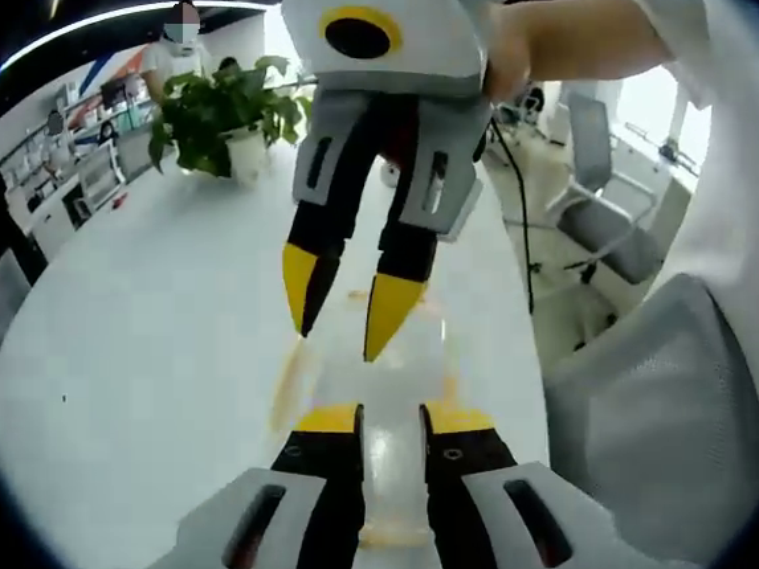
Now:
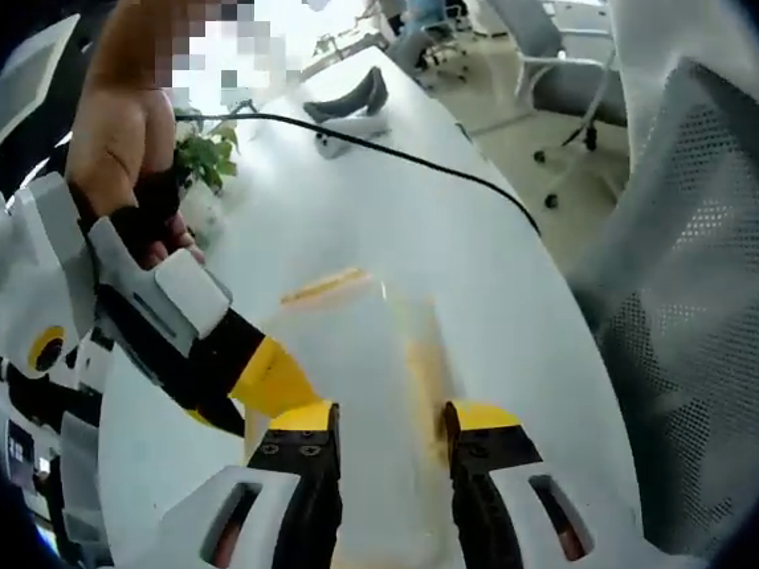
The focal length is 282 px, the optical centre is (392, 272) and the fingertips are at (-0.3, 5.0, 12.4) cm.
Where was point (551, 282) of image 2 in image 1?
[531, 369]
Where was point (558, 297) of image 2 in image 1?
[531, 378]
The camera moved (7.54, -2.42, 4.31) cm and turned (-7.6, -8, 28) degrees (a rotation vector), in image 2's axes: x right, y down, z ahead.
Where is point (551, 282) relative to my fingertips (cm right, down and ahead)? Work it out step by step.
Match in image 1: (531, 369)
Lens distortion: too large to triangulate
Estimated depth ≈ 18.8 cm
Right of the camera ≈ 11.9 cm
Down from the camera ≈ 0.8 cm
Offset = (right, down, depth) - fingertips = (11.9, 0.8, 18.8) - (-0.3, 5.0, 12.4) = (12.2, -4.2, 6.4) cm
Would the fingertips close on that exact spot? no
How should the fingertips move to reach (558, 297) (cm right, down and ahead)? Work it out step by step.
Match in image 1: (531, 378)
Lens distortion: too large to triangulate
Estimated depth ≈ 18.0 cm
Right of the camera ≈ 12.1 cm
Down from the camera ≈ 1.8 cm
Offset = (right, down, depth) - fingertips = (12.1, 1.8, 18.0) - (-0.3, 5.0, 12.4) = (12.4, -3.2, 5.6) cm
Would the fingertips close on that exact spot? no
